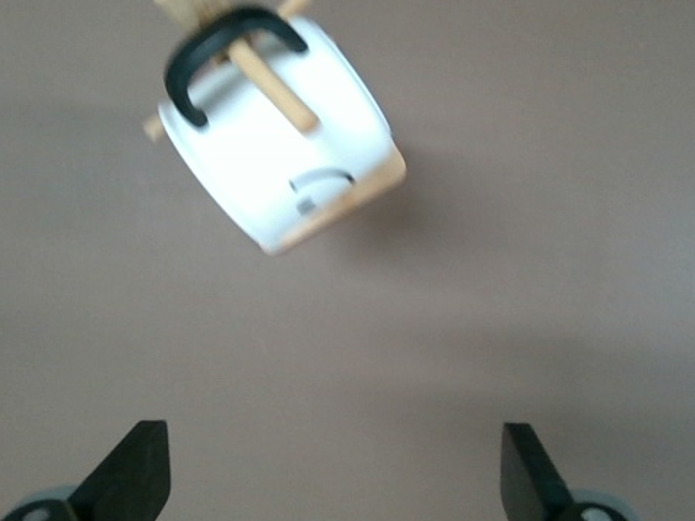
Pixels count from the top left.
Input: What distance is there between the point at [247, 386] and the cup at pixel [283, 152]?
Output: around 34.8 cm
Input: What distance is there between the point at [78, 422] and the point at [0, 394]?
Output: around 8.4 cm
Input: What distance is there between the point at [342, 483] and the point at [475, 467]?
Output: around 12.8 cm
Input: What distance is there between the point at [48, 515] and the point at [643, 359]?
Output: around 54.3 cm
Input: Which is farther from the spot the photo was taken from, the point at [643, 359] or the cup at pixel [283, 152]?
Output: the point at [643, 359]
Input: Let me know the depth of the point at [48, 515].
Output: around 11.1 cm
